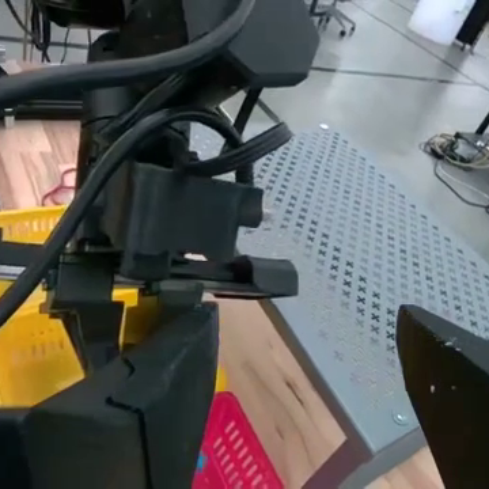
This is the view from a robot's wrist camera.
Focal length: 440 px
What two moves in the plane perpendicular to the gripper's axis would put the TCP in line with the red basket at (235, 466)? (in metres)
Left by 0.035 metres / down by 0.211 metres
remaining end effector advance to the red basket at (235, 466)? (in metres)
0.151 metres
